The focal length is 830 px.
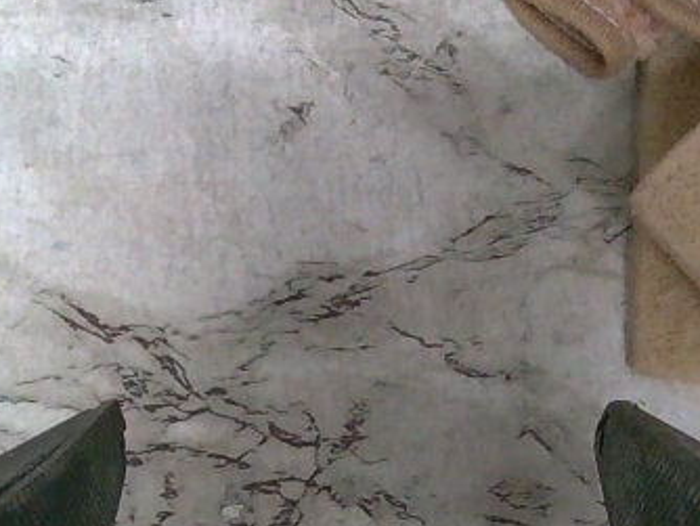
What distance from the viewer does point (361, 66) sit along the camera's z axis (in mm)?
209

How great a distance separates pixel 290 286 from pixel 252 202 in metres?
0.02

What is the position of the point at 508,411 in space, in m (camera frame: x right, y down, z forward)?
(0.035, 0.033, 0.181)

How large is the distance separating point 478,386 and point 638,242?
1.95 inches

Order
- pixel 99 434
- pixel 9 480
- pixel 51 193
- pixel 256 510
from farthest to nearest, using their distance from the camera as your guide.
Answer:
pixel 51 193
pixel 256 510
pixel 99 434
pixel 9 480

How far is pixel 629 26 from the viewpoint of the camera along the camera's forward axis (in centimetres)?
19.2

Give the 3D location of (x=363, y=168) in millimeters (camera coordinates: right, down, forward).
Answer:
(3, -22, 199)

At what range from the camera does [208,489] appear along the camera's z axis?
0.569 ft

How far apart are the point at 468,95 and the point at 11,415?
5.12 inches

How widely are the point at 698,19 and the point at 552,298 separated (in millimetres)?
72

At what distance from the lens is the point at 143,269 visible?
0.19 m

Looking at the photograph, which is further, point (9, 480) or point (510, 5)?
point (510, 5)

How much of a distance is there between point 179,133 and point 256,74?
0.080 feet

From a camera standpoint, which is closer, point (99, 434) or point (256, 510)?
point (99, 434)

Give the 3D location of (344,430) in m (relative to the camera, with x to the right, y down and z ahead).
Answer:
(-0.001, 0.037, 0.178)

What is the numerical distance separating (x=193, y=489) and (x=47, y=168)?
83 mm

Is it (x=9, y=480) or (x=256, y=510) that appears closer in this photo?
(x=9, y=480)

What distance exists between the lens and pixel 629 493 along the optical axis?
0.13 m

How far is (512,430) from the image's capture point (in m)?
0.18

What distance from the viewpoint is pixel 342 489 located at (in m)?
0.17

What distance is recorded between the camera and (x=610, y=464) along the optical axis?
0.454ft

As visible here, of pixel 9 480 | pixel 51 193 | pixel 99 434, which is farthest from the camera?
pixel 51 193

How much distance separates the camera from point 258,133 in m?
0.20
